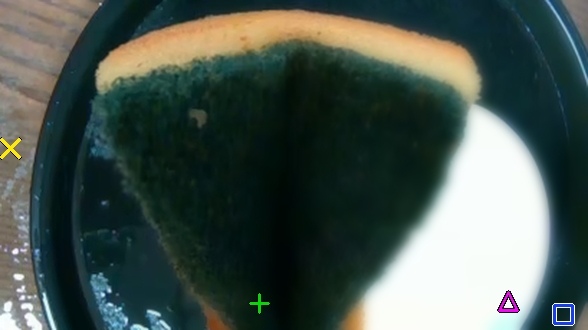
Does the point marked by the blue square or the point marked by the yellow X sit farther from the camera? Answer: The point marked by the blue square
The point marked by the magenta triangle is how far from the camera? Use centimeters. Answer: 30.8 cm
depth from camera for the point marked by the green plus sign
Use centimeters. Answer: 7.1 cm
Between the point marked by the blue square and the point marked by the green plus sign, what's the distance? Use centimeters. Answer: 32.8 cm
